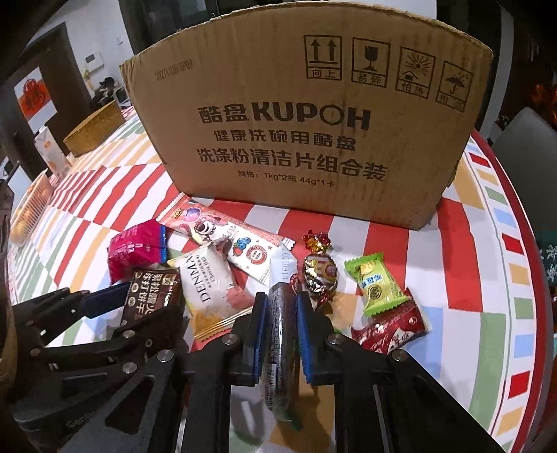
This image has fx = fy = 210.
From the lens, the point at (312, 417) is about 95 millimeters away.
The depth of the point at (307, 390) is 106 millimeters.
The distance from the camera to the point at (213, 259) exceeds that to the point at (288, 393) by 50 millimeters.
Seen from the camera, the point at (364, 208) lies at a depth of 152 millimeters.
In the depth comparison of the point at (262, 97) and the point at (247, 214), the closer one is the point at (262, 97).
